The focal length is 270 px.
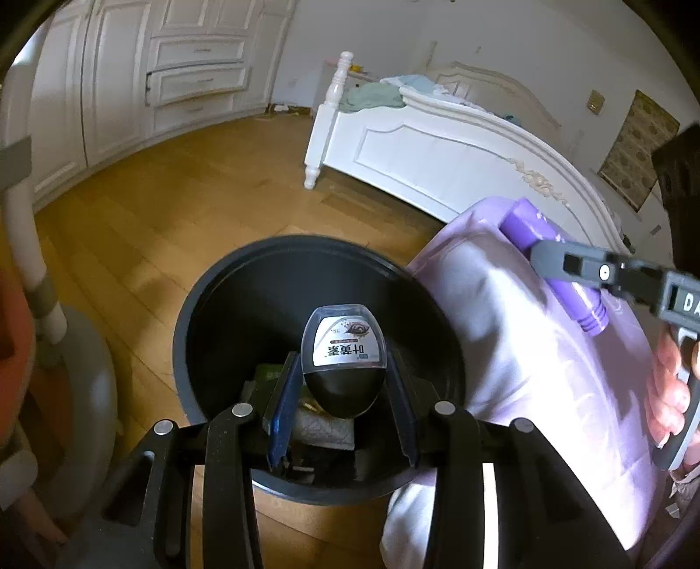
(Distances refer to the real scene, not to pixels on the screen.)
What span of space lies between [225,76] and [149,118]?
67.8 cm

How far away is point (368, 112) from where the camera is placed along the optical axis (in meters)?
0.96

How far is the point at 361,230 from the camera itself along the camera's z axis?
1.16 meters

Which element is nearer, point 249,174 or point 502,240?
point 502,240

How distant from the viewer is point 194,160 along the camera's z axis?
1.21 meters

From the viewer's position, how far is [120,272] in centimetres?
66.4

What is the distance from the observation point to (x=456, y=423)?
67 millimetres

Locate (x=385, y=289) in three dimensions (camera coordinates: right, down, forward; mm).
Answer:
(52, -3, 331)

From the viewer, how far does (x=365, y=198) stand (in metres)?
1.38

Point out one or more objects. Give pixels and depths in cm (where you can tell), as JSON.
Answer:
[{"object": "wooden floor", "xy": [175, 210], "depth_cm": 92.0}, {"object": "white bed", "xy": [438, 153], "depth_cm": 97.2}, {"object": "open black trash bin", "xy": [210, 307], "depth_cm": 23.6}, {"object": "purple-clad leg", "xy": [503, 350]}, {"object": "purple bottle", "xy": [528, 225]}]

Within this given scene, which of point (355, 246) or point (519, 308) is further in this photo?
point (355, 246)

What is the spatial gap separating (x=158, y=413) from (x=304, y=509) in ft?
1.31

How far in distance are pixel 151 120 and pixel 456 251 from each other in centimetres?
188.3

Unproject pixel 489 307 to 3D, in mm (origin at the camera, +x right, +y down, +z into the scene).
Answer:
(117, 13, 193)

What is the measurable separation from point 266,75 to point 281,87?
313 mm

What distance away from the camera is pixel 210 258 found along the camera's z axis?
818mm

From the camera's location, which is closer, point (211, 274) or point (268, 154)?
point (211, 274)

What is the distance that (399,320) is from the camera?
33.2cm
